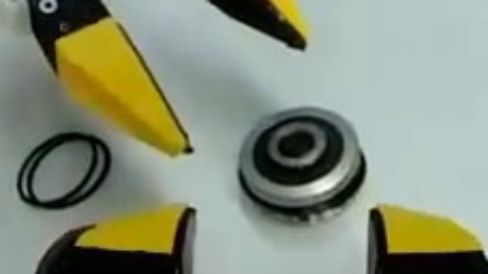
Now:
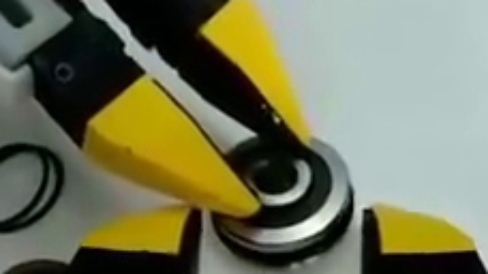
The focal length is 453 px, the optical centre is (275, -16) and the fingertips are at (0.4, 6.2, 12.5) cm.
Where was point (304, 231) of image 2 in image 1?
[318, 188]
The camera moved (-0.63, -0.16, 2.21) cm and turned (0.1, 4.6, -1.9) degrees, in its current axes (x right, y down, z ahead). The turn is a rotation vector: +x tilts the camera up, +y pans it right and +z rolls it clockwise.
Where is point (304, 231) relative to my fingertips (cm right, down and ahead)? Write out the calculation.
In image 1: (318, 188)
Lens distortion: too large to triangulate
Depth: about 11.0 cm
Right of the camera: about 0.8 cm
Down from the camera: about 6.7 cm
Offset = (right, down, depth) - fingertips = (0.8, 6.7, 11.0) - (0.4, 6.2, 12.5) = (0.4, 0.5, -1.5) cm
Is that point where the fingertips would close? yes
